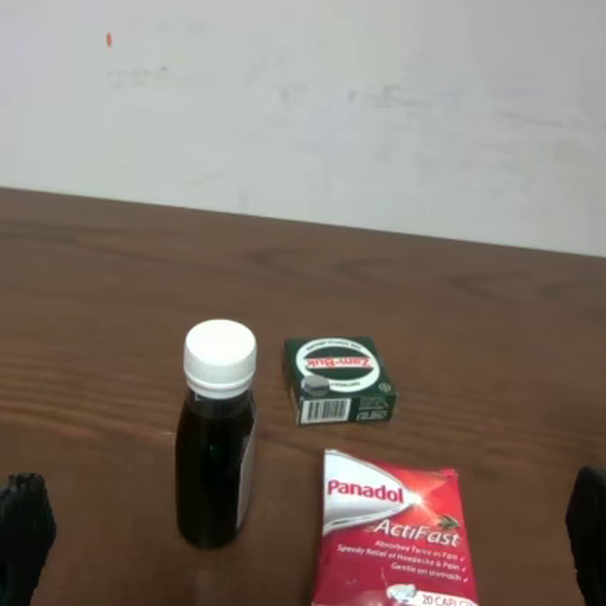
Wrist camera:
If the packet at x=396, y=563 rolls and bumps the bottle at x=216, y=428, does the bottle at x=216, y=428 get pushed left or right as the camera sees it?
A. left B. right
A
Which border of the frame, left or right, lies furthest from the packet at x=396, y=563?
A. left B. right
A
